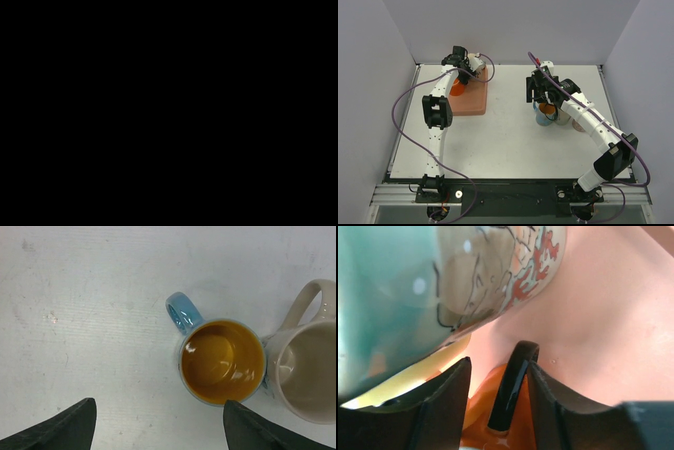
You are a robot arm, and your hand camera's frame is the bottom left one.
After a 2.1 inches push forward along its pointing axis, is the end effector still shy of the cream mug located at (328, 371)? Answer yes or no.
yes

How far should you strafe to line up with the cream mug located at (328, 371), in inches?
right 7.1 inches

